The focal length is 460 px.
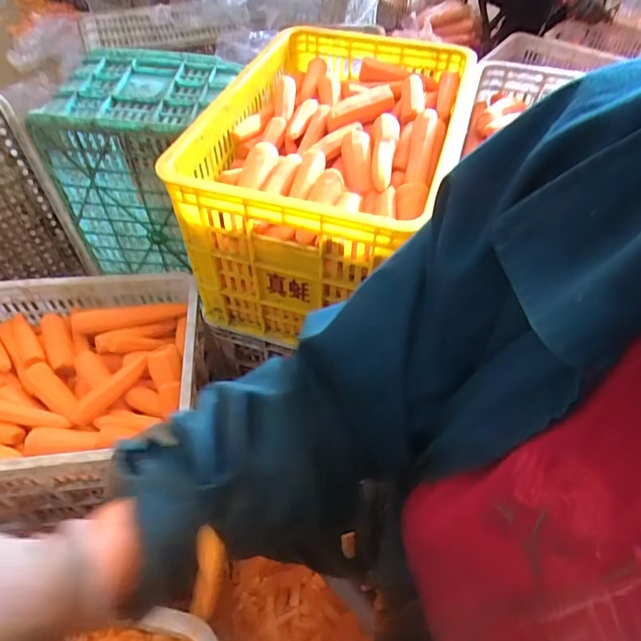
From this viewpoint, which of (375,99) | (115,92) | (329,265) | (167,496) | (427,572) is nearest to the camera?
(167,496)

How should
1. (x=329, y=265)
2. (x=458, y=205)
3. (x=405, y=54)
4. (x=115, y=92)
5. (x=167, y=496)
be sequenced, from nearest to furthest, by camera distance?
(x=458, y=205), (x=167, y=496), (x=329, y=265), (x=405, y=54), (x=115, y=92)

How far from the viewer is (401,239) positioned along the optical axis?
1.747ft

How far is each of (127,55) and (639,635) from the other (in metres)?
1.27

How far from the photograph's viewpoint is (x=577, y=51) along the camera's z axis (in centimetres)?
171.1

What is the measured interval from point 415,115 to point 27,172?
84.8 centimetres

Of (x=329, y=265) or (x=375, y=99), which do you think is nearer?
(x=329, y=265)

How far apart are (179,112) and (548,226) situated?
0.81 metres

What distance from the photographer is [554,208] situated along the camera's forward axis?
19.4cm

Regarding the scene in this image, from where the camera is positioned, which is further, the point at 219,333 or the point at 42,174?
the point at 42,174

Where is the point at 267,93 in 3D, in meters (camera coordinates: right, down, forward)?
(-0.093, -0.399, 0.807)

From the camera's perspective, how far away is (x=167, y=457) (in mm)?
269

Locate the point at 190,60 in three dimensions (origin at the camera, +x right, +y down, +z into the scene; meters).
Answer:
(-0.284, -0.566, 1.001)

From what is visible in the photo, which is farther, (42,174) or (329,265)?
(42,174)

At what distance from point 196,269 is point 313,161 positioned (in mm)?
243

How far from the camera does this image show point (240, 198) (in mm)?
547

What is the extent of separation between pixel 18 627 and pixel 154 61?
1.07 meters

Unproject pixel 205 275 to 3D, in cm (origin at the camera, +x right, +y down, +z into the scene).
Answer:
(-17.9, -7.0, 71.5)

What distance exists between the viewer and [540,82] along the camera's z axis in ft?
2.78

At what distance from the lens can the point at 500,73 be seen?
856mm

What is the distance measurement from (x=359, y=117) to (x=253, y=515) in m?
0.65

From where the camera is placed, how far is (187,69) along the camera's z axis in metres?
0.97

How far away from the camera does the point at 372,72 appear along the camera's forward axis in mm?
860
